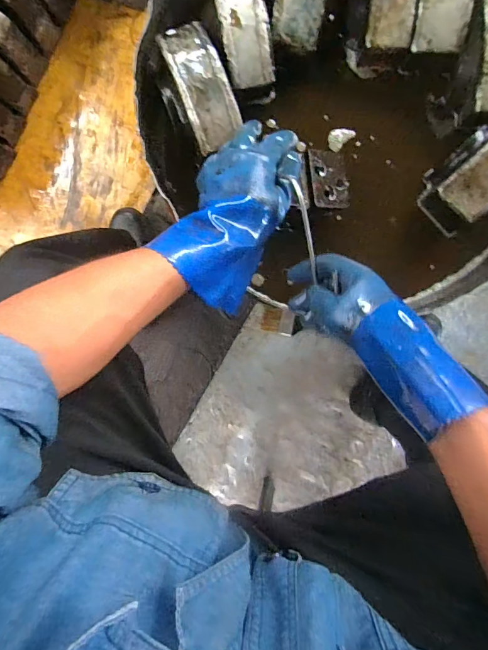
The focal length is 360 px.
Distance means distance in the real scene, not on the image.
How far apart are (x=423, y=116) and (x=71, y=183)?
77.1 cm

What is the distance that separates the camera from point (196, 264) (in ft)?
1.134

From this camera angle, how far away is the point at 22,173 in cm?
85.7

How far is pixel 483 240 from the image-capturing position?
0.542 m

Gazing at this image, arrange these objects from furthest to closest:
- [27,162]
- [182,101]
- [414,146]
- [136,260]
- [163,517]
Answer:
[27,162] > [414,146] > [182,101] > [136,260] > [163,517]

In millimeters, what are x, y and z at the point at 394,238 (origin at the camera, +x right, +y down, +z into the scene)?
(245, -144, 600)

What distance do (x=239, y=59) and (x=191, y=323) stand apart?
0.535 meters

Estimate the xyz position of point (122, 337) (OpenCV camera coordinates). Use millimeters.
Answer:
(-110, 11, 325)

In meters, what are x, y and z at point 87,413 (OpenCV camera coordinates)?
(-0.163, 0.090, 0.378)

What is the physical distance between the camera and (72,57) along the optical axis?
2.730ft

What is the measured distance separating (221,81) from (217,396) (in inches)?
25.20

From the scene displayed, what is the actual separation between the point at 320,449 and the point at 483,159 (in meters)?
0.676

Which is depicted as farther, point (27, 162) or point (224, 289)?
point (27, 162)

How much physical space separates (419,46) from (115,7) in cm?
77.2

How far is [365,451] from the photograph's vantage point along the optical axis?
2.924 ft

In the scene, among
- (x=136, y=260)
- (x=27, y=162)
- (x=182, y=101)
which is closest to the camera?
(x=136, y=260)

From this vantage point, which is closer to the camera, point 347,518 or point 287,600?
point 287,600

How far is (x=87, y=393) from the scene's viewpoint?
0.379 metres

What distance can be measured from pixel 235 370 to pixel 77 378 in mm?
577

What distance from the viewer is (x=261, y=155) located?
377 mm

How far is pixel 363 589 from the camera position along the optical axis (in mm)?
419

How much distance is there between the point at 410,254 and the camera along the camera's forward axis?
0.584m

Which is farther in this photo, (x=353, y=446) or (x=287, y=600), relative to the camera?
(x=353, y=446)
